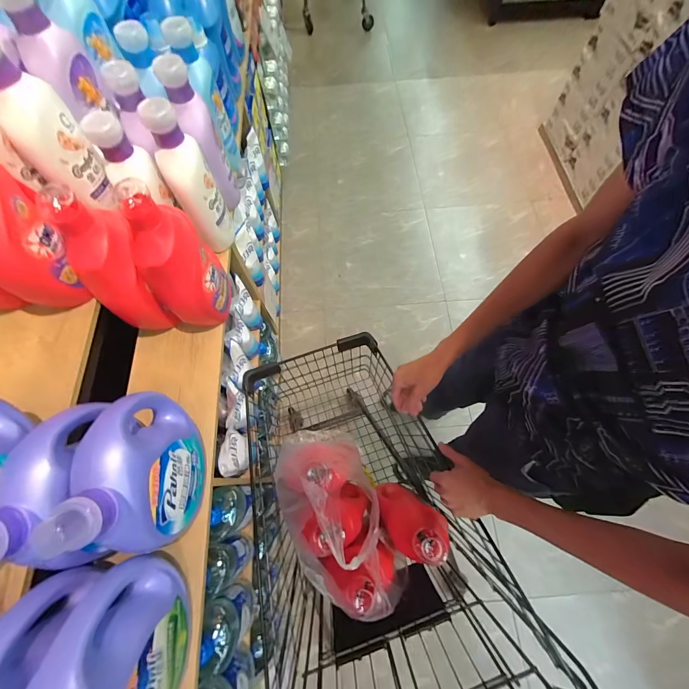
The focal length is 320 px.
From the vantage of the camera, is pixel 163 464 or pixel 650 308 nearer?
pixel 650 308

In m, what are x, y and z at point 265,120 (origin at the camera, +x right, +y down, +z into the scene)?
(-0.366, -1.039, 1.485)

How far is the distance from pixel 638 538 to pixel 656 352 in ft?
0.92

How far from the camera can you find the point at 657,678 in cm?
112.7

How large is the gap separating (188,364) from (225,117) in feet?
2.16

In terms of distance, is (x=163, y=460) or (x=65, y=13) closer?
(x=163, y=460)

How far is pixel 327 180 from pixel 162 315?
1492 millimetres

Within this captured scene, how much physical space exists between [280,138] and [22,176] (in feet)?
4.44

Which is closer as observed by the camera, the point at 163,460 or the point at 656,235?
the point at 656,235

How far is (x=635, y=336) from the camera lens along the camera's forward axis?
0.819ft

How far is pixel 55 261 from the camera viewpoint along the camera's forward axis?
561mm

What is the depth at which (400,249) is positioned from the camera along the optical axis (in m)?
1.70

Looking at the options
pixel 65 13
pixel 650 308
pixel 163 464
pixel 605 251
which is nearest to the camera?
pixel 650 308

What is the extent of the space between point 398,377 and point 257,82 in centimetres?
137.6

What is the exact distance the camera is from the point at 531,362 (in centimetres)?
43.6

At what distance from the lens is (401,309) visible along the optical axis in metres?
1.56

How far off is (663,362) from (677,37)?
24.2 cm

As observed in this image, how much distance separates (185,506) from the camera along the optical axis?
0.54 meters

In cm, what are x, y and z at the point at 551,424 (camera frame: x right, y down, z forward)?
(27.3, 10.6, 42.3)

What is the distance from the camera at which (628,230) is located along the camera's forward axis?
276mm

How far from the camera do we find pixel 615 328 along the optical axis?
272mm

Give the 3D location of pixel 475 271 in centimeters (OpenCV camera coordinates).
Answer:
(67.6, -37.9, 165.2)

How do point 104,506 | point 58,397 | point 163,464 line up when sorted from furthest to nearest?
point 58,397
point 163,464
point 104,506
